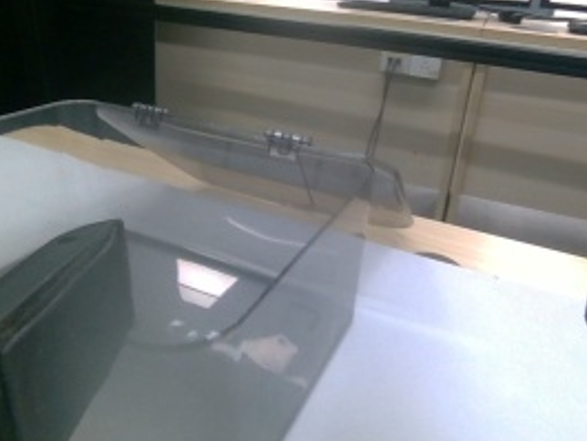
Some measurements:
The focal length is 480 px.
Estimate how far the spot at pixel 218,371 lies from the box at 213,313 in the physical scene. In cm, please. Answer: 15.1 centimeters
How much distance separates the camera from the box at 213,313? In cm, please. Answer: 30.2 centimeters
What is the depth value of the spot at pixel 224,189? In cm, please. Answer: 33.1 centimeters
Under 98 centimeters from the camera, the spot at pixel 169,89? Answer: no
